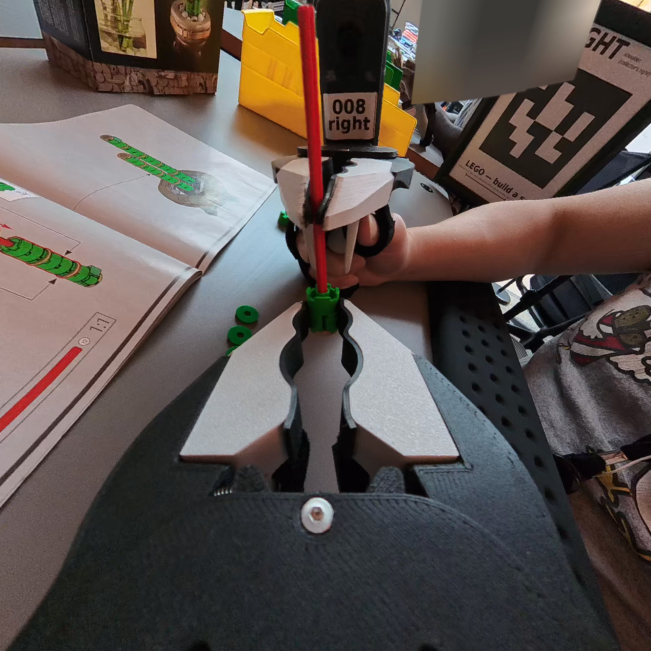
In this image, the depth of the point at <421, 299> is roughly 316 mm.
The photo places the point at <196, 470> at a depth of 62 mm.
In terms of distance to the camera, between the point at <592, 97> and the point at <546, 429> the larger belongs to the point at <592, 97>.
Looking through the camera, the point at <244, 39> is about 375 mm away.
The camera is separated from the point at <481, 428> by 70 mm.
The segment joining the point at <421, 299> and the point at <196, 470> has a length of 297 mm.
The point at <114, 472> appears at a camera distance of 61 mm.
